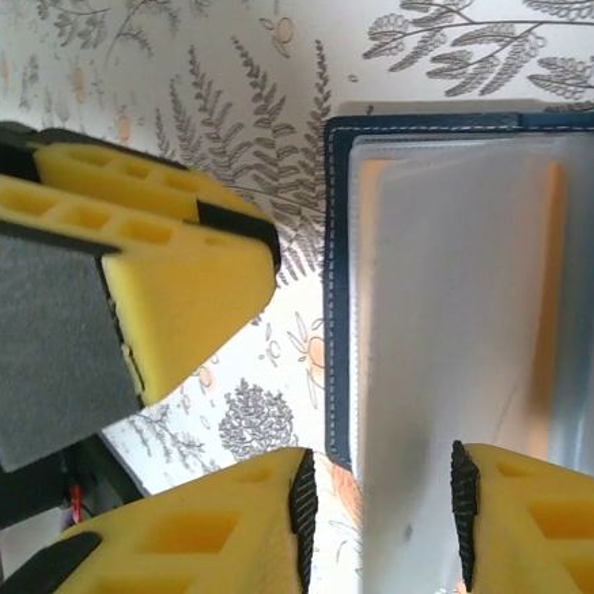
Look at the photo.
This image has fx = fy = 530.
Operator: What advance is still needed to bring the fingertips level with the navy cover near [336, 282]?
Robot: Looks like 73 millimeters.
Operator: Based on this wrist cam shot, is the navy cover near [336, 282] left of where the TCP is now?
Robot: Yes
